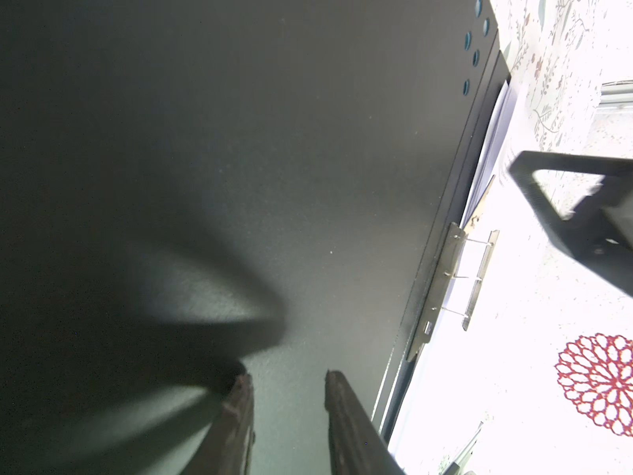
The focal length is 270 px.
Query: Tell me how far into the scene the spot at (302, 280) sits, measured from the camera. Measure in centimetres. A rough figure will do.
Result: around 10 centimetres
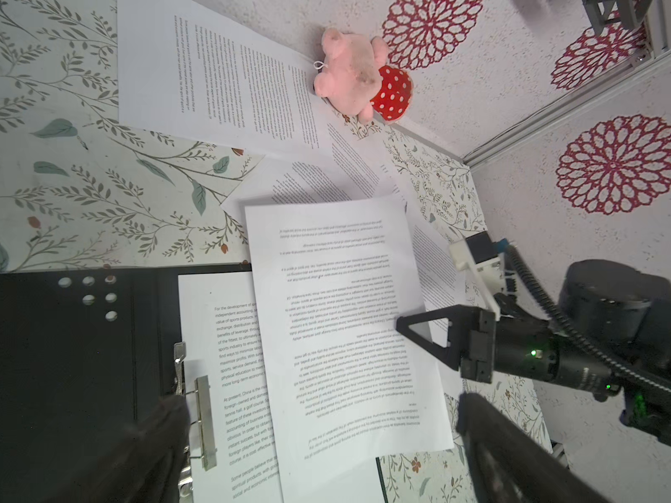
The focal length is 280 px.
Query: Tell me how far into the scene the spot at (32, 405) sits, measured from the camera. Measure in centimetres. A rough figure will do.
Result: around 19 centimetres
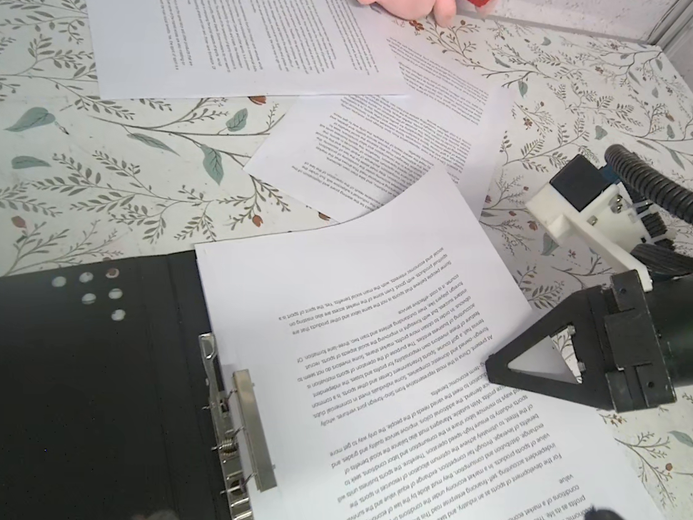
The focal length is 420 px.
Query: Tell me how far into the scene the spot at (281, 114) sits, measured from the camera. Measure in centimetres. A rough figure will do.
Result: around 42 centimetres
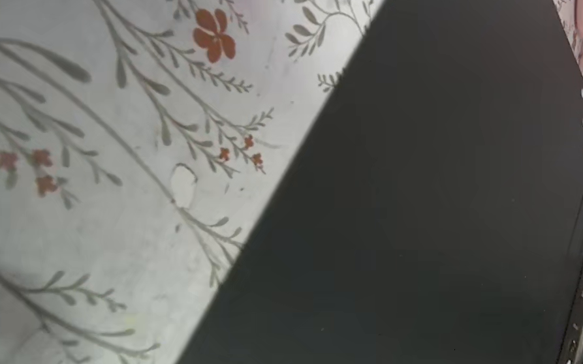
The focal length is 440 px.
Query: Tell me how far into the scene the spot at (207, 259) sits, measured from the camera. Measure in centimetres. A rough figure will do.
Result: around 14 centimetres
